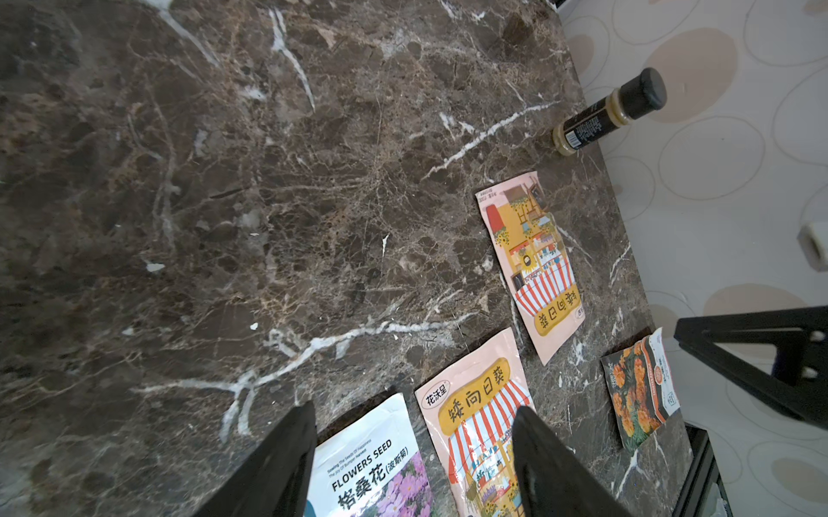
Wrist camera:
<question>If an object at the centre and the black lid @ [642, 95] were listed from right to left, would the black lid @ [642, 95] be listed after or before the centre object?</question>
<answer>Before.</answer>
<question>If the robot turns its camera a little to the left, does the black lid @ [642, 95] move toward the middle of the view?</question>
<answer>No.</answer>
